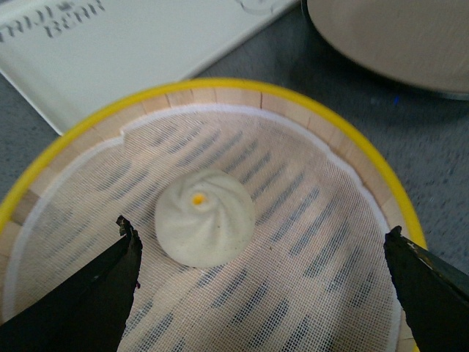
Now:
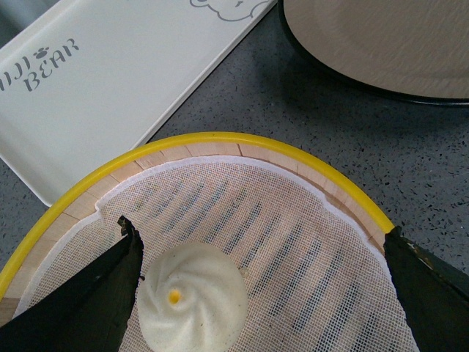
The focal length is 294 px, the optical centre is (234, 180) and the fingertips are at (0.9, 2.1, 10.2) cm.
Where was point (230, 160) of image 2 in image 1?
[248, 112]
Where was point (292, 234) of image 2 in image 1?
[295, 179]
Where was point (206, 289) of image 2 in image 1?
[226, 199]
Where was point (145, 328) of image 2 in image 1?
[164, 228]
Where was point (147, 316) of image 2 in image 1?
[169, 215]
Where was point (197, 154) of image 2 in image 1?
[221, 100]
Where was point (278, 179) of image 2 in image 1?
[289, 133]
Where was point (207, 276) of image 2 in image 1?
[227, 190]
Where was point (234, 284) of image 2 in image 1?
[247, 201]
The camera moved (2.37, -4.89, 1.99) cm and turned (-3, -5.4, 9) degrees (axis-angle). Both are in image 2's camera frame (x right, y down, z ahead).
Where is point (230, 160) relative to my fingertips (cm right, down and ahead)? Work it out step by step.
Match in image 1: (248, 112)
Lens distortion: small
Without the rotation = (248, 112) rotated by (3, 5.4, -9) degrees = (264, 91)
Parallax in y = 91 - 160 = -69 px
Pixels from centre = 91 - 180 = -89 px
Depth = (focal length · move down - pixels from centre · move ahead) / parallax = (294 · (-4.89) - (-89) · 1.99) / (-69) = (-1437.66 - (-177.11)) / (-69) = -1260.55 / (-69) = 18.3 cm
Right of the camera = (x - centre x) · depth / focal length = (230 - 234) · 18.3 / 294 = -0.2 cm
Down from the camera = (y - centre y) · depth / focal length = (160 - 180) · 18.3 / 294 = -1.2 cm
From the fingertips = (right, down, depth) - fingertips = (-0.2, -1.2, 18.3) - (0.9, 2.1, 10.2) = (-1.1, -3.3, 8.1) cm
Would closing now pinch that exact spot? no
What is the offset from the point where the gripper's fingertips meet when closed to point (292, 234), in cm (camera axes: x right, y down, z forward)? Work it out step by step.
Match in image 1: (295, 179)
Lens distortion: small
Without the rotation = (295, 179) rotated by (3, 5.4, -9) degrees = (322, 151)
Parallax in y = 151 - 234 = -83 px
Pixels from centre = 151 - 180 = -29 px
Depth = (focal length · move down - pixels from centre · move ahead) / parallax = (294 · (-4.89) - (-29) · 1.99) / (-83) = (-1437.66 - (-57.71)) / (-83) = -1379.95 / (-83) = 16.6 cm
Right of the camera = (x - centre x) · depth / focal length = (292 - 234) · 16.6 / 294 = 3.3 cm
Down from the camera = (y - centre y) · depth / focal length = (234 - 180) · 16.6 / 294 = 3.0 cm
From the fingertips = (right, down, depth) - fingertips = (3.3, 3.0, 16.6) - (0.9, 2.1, 10.2) = (2.4, 0.9, 6.4) cm
Would closing now pinch that exact spot? no
